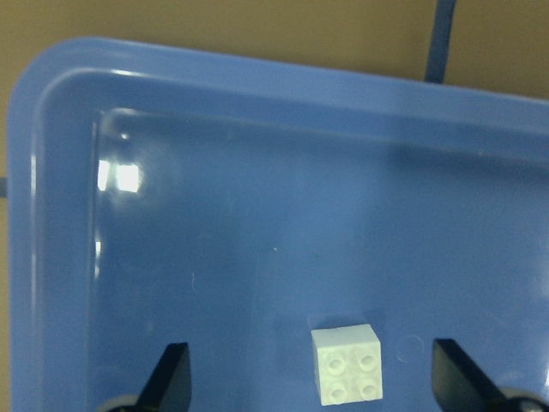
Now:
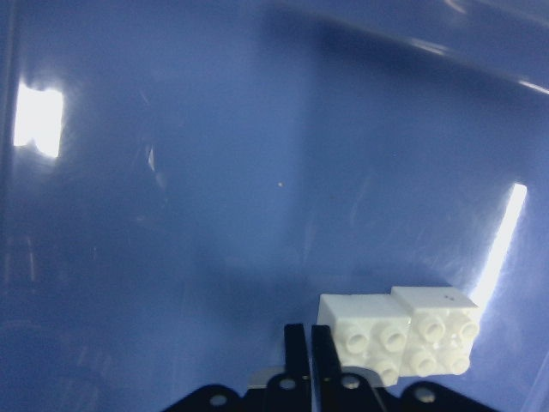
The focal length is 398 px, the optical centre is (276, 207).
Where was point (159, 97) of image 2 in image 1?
[171, 192]
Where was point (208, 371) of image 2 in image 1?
[226, 393]
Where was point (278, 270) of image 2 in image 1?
[272, 310]
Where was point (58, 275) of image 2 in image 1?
[113, 321]
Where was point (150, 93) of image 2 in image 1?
[165, 190]
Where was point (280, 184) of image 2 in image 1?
[265, 244]
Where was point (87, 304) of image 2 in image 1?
[134, 341]
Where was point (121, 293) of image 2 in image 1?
[157, 333]
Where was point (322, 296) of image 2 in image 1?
[311, 331]
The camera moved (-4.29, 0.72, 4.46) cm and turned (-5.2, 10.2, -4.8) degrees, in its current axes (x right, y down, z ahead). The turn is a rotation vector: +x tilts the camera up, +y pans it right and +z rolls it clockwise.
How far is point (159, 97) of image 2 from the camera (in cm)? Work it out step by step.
In image 1: (171, 192)
Lens distortion: small
Corrected for the turn = (171, 192) rotated by (5.2, -10.2, 4.8) degrees = (93, 141)
Disparity in x = 93 − 159 = -66 px
Pixels from centre = 93 − 276 = -183 px
Depth = (focal length × move right − pixels from centre × move ahead) / disparity = (398 × (-4.29) − (-183) × 4.46) / (-66) = (-1707.42 − (-816.18)) / (-66) = -891.24 / (-66) = 13.5 cm
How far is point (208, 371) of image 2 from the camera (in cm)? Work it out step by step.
In image 1: (226, 393)
Lens distortion: small
Corrected for the turn = (226, 393) rotated by (5.2, -10.2, 4.8) degrees = (141, 350)
Disparity in x = 141 − 208 = -67 px
Pixels from centre = 141 − 276 = -135 px
Depth = (focal length × move right − pixels from centre × move ahead) / disparity = (398 × (-4.29) − (-135) × 4.46) / (-67) = (-1707.42 − (-602.1)) / (-67) = -1105.32 / (-67) = 16.5 cm
